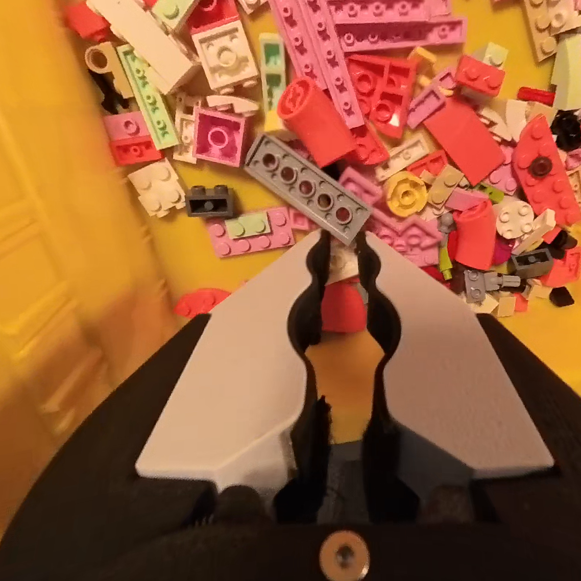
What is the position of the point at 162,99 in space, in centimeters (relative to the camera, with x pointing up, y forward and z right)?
(6.3, 14.1, -4.0)

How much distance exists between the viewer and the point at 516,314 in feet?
0.60

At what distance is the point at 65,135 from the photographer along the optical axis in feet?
0.43

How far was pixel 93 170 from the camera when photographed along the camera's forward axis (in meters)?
0.14

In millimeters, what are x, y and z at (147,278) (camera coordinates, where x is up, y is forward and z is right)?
(5, 168, -53)

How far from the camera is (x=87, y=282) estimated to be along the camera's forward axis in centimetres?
13.5

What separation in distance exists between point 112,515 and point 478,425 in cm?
5.8

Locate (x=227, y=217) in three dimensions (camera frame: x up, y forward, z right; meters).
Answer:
(0.029, 0.165, -0.023)

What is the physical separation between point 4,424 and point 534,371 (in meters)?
0.12

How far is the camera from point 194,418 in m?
0.07

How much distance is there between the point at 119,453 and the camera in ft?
0.23

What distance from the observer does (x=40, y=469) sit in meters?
0.11

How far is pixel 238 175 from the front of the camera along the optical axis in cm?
15.9

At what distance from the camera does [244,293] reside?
106mm
